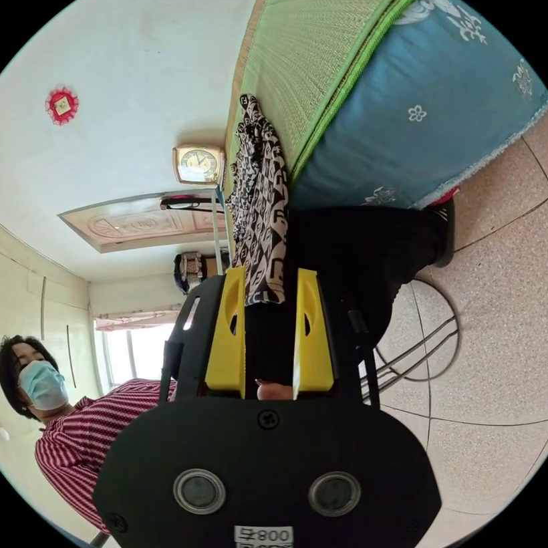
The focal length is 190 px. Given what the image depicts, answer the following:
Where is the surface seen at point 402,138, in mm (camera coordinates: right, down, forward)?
(169, -175, 169)

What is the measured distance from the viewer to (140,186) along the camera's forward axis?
129.3 centimetres

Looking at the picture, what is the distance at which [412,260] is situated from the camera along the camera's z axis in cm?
31.0

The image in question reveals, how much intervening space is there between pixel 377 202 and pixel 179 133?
1369 millimetres

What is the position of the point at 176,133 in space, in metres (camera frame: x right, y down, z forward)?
(-0.676, -0.979, 0.968)

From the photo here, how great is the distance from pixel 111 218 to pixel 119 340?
2642mm

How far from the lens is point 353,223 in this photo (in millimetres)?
302

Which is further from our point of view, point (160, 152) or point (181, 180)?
point (181, 180)

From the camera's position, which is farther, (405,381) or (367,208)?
(405,381)

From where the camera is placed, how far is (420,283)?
0.584 m

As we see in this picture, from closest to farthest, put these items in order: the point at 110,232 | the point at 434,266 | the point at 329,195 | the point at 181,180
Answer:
the point at 329,195, the point at 434,266, the point at 181,180, the point at 110,232

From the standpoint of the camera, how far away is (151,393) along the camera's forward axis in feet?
0.983

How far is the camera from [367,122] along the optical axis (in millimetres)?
157

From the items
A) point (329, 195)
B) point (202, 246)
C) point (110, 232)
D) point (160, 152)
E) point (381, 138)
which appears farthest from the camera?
point (202, 246)

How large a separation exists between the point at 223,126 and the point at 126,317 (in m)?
3.377

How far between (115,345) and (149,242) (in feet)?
7.861

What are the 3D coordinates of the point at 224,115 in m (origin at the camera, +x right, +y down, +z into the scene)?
(-0.323, -1.059, 0.957)

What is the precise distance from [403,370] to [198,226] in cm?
251.9

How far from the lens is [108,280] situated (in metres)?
2.744

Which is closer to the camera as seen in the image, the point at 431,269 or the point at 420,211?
the point at 420,211

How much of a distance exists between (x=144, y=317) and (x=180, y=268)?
4.350 feet

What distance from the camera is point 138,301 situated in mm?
2884

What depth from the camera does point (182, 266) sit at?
99.04 inches
